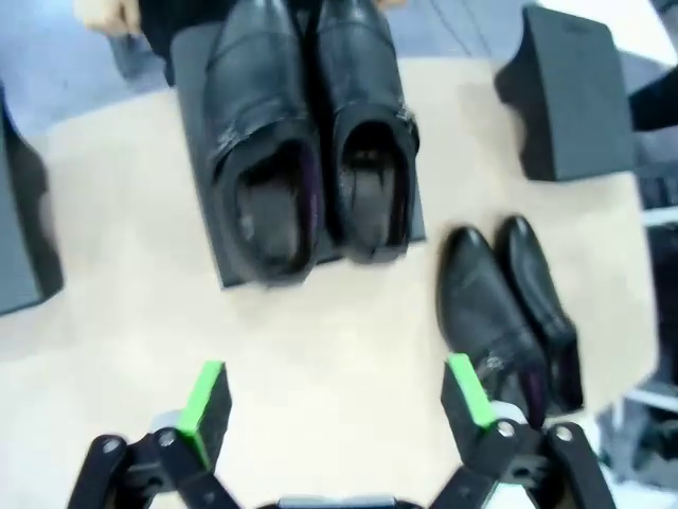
Input: How far back is point (x=138, y=225) relative to point (x=279, y=192), as seen by the camera? Answer in mm. Number only.
Output: 116
Input: How far back is point (x=129, y=433) relative to point (x=209, y=448), as seen by the camera? Answer in mm. Number only.
Output: 260
Input: How far back is point (x=653, y=143) relative to point (x=268, y=391), as seen by the camera? Answer in mm. Number only.
Output: 1396
Input: the camera and point (x=423, y=63) more than 800 mm apart? (Y/N)
Output: N
Input: I want to know how far point (x=129, y=433) is from point (x=209, y=448). Answer in mm. Number only.
Output: 357
Input: Checking: how far is point (x=268, y=391) from point (x=138, y=225)? Answer in mm. Number only.
Output: 235
